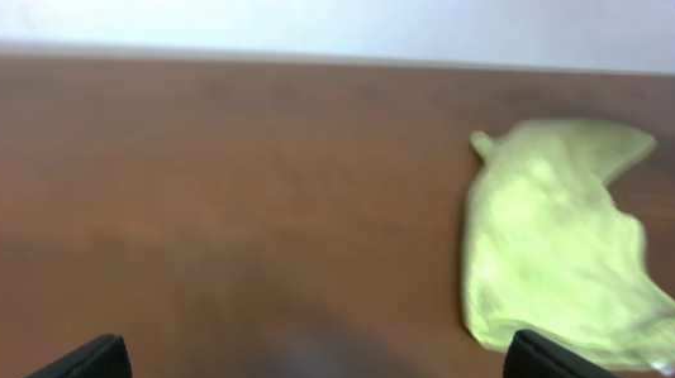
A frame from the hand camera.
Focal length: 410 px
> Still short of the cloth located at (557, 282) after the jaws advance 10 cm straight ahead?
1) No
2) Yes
2
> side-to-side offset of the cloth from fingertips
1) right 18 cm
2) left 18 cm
1
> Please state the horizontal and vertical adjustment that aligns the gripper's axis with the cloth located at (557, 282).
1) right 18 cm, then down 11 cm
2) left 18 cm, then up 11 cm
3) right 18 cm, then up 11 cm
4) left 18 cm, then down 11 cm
1
